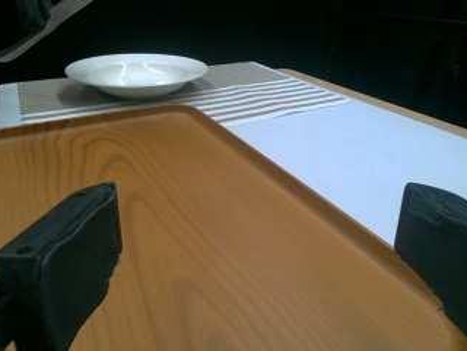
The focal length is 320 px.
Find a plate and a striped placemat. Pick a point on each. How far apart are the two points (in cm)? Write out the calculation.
Plate: at (134, 76), depth ≈ 53.7 cm
Striped placemat: at (244, 92), depth ≈ 51.6 cm
Difference across the image ≈ 18.8 cm
Depth difference = 53.7 - 51.6 = 2.1 cm
Distance = sqrt(difference across the image^2 + depth difference^2) = sqrt(18.8^2 + 2.1^2) = 18.9 cm
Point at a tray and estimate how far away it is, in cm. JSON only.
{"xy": [251, 271], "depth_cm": 19.4}
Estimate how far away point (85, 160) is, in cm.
30.2
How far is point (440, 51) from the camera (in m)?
1.020
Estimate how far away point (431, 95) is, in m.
1.081
